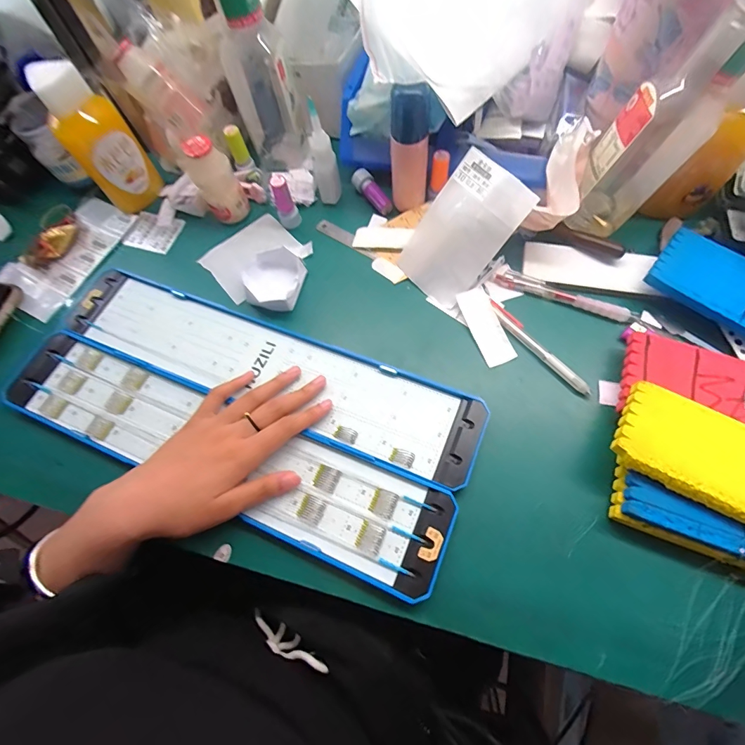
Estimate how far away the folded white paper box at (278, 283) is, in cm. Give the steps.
Edge pixels: (241, 273), (307, 272)
Physical size ≈ 7.2 cm
Size in pixels = sqrt((307 - 241)^2 + (273 - 272)^2) = 66 px
Focal length ≈ 400 px
Depth = focal length * physical size / size in pixels = 400 * 7.2 / 66 = 43.6 cm
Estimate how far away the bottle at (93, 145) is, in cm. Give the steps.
Edge pixels: (31, 62), (152, 202)
Physical size ≈ 19.9 cm
Size in pixels = sqrt((152 - 31)^2 + (202 - 62)^2) = 185 px
Depth = focal length * physical size / size in pixels = 400 * 19.9 / 185 = 43.0 cm
